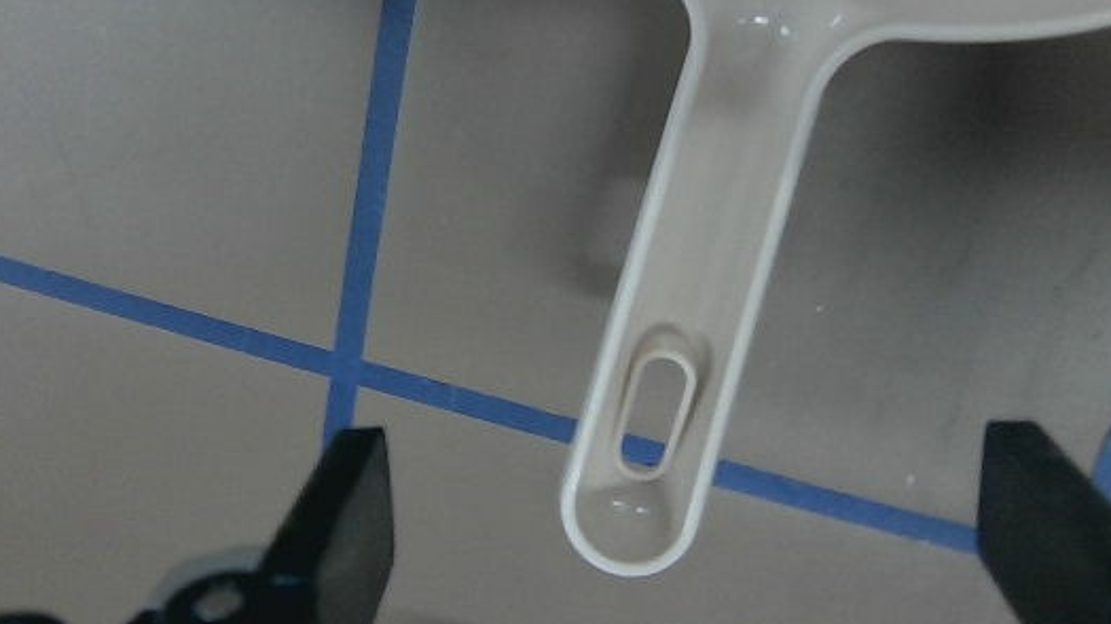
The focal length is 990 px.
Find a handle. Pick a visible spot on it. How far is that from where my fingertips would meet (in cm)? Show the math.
Where the fingertips would meet: pixel (685, 435), depth ≈ 15.9 cm
Handle: pixel (762, 60), depth ≈ 21.6 cm
Forward = object depth − fingertip depth = 21.6 − 15.9 = 5.7 cm
Right of the fingertips ≈ 2.1 cm
Down from the fingertips ≈ -6.8 cm
Total distance = √(forward² + right² + down²) = √(5.7² + 2.1² + (-6.8)²) = 9.1 cm
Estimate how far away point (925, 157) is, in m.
0.28
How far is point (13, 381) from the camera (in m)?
0.34
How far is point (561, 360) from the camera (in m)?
0.31
